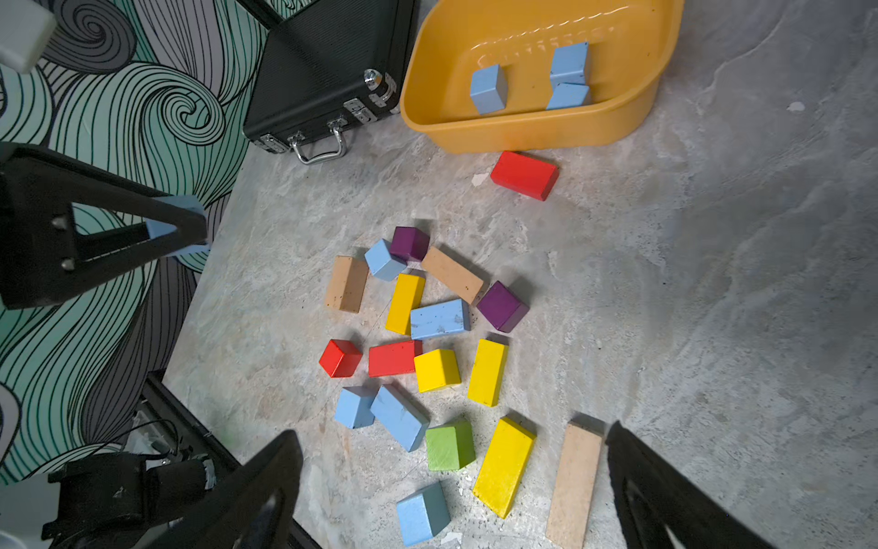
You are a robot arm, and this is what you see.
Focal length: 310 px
What vertical correction in the tool frame aligns the tool tip with the yellow bar seen at (503, 465) (inches)?
Down by 5.9 inches
sideways + vertical offset from gripper axis to the tan bar seen at (572, 485)
I need it in inches.
Right by 3.5 inches, then down by 5.4 inches
need to line the fingers up with the yellow bar seen at (503, 465), which way, left or right?
Right
Is the gap between the fingertips and the green cube seen at (448, 446) smaller than 3.5 inches?
No
quick check: the purple cube seen at (408, 243) left or right of the tool tip
Left
Does the TCP fall short of the tan bar seen at (572, 485) after 5 inches along its heading?
No
